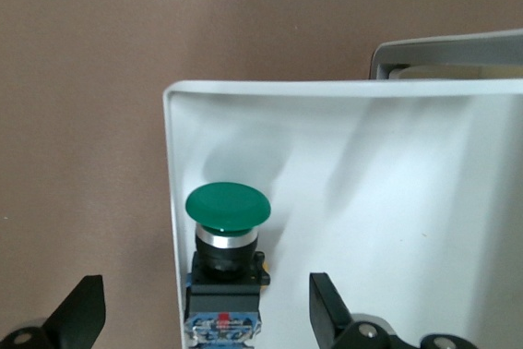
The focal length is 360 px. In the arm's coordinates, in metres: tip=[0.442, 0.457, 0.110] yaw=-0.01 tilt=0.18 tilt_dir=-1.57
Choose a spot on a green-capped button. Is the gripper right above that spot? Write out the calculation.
Green-capped button: at (225, 264)
Going straight down, the gripper lands at: (206, 281)
Gap right in the image ≈ 0.009 m
Gap up in the image ≈ 0.012 m
Image right, in the arm's axes = (cos(yaw), sin(yaw)) = (cos(-0.01), sin(-0.01)) = (1.000, -0.010)
Image up, in the arm's axes = (-sin(yaw), cos(yaw)) = (0.010, 1.000)
Move = gap right × image right + gap up × image up = 0.009 × (1.000, -0.010) + 0.012 × (0.010, 1.000) = (0.009, 0.012) m
Goal = tip + move = (0.442, 0.457) + (0.009, 0.012) = (0.451, 0.469) m
Distance to move = √(0.009² + 0.012²) = 0.015 m
Lined up (within 0.02 m)? 0.015 < 0.02, so yes
